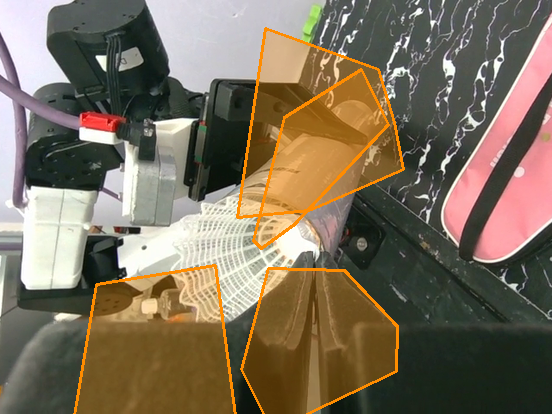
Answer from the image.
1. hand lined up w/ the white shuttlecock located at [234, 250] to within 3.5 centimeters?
no
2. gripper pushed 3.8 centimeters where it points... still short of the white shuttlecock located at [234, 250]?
no
